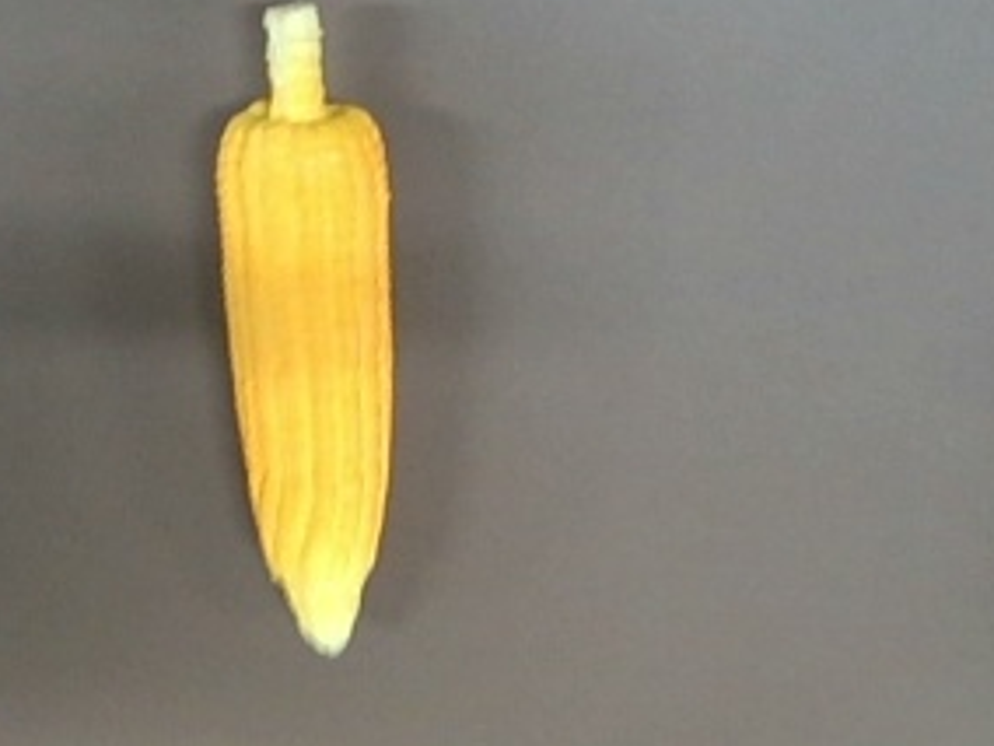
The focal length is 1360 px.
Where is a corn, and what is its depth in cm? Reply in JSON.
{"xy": [302, 159], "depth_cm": 38.1}
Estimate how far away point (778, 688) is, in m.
0.463
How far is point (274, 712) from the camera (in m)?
0.484
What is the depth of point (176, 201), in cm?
42.3
